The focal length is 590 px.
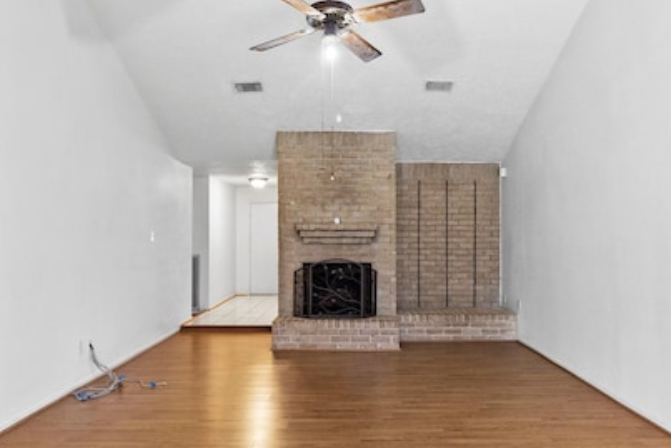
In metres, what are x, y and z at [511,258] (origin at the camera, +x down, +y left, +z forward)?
(0.43, -2.18, 7.20)

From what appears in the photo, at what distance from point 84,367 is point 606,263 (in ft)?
14.0

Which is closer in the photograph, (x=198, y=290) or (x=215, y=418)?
(x=215, y=418)

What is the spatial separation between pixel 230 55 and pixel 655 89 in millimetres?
3693

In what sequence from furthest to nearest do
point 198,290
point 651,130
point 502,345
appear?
point 198,290 > point 502,345 > point 651,130

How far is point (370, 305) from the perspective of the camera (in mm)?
7091

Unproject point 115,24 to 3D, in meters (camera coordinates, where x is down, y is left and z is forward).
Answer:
(-1.74, 1.92, 5.30)

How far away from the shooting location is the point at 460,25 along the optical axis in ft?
17.5

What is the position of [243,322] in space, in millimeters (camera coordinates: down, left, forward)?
(1376, 1271, 8273)

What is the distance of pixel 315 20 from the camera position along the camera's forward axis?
3.66m

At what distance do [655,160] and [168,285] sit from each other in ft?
18.6

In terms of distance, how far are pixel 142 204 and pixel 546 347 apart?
4.47 meters

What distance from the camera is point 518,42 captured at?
547 cm

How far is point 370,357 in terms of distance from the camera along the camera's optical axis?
20.1ft

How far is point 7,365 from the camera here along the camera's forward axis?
12.7ft

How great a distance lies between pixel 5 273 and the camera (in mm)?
3853

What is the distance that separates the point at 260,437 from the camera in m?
3.64

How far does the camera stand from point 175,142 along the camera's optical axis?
7215mm

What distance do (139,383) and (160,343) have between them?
6.17 ft

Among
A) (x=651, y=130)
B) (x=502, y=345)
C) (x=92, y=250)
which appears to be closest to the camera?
(x=651, y=130)

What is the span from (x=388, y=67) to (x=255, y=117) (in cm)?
171

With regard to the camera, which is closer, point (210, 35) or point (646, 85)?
point (646, 85)

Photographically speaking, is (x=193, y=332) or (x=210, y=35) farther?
(x=193, y=332)
